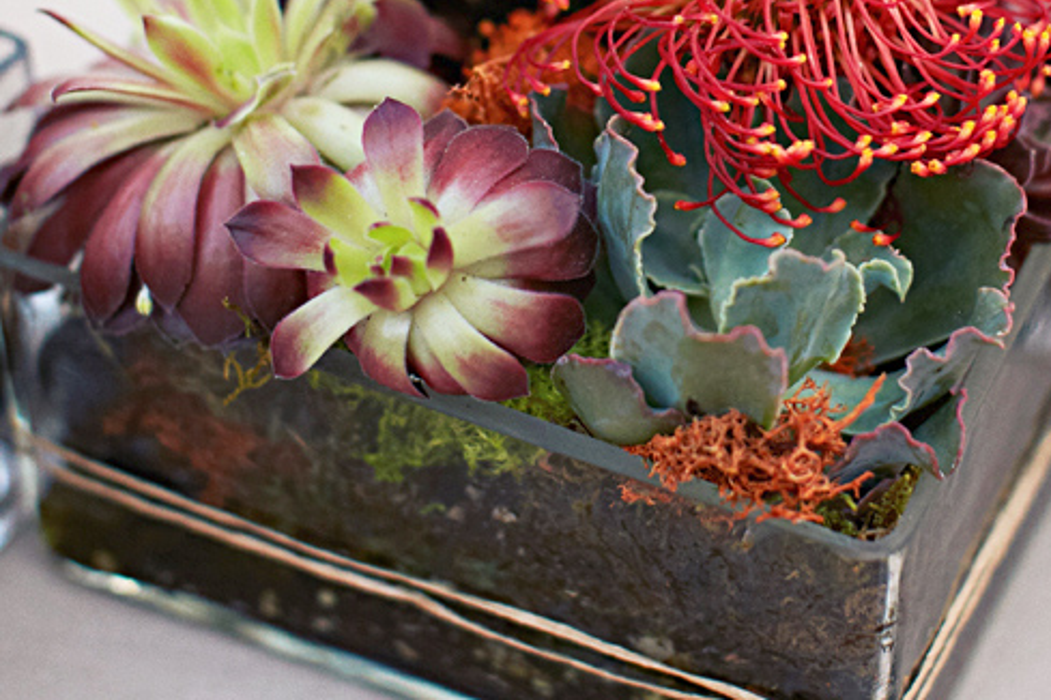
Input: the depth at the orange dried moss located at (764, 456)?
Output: 48.8 cm
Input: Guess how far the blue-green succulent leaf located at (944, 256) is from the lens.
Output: 52.3 cm
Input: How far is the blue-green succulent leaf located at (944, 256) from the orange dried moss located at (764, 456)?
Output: 6.3 cm
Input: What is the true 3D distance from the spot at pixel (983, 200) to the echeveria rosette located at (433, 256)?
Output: 11.4 cm
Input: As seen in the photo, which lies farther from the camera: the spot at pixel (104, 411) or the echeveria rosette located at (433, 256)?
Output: The spot at pixel (104, 411)
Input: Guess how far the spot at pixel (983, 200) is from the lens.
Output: 51.5 cm
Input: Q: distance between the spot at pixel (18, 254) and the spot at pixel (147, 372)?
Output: 3.7 cm
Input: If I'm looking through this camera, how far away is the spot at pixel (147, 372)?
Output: 54.4 cm
